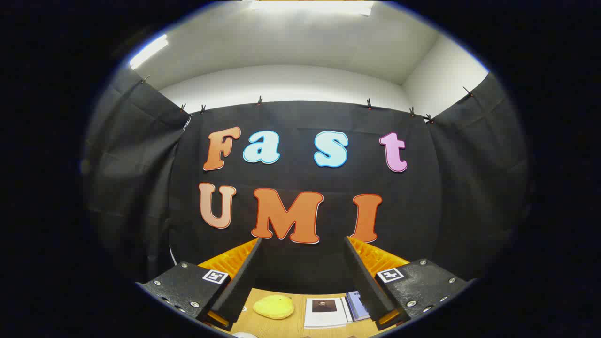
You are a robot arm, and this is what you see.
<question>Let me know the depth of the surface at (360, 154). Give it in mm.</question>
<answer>868mm</answer>
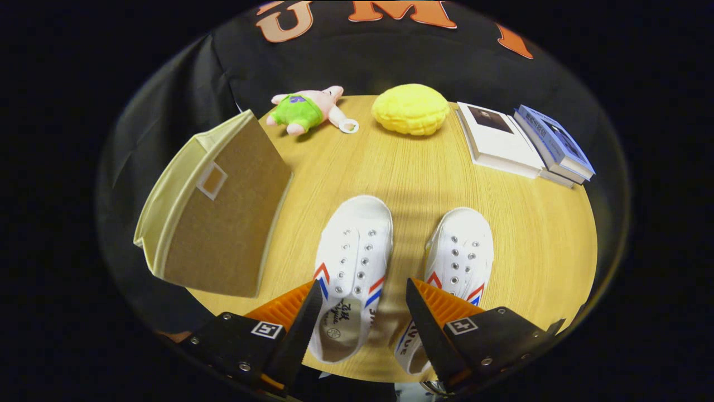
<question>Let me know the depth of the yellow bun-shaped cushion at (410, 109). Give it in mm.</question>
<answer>269mm</answer>
